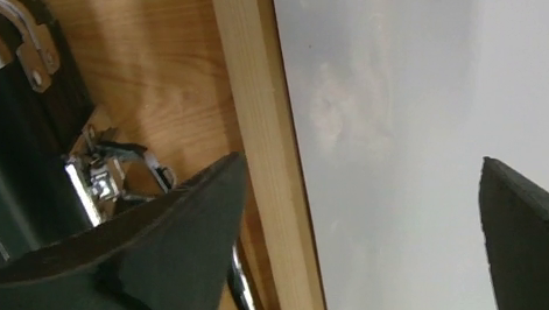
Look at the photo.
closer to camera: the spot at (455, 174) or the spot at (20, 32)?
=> The spot at (20, 32)
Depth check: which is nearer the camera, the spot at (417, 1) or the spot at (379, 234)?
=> The spot at (417, 1)
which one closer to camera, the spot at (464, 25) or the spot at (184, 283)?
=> The spot at (184, 283)
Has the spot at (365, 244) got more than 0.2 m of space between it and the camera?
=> Yes
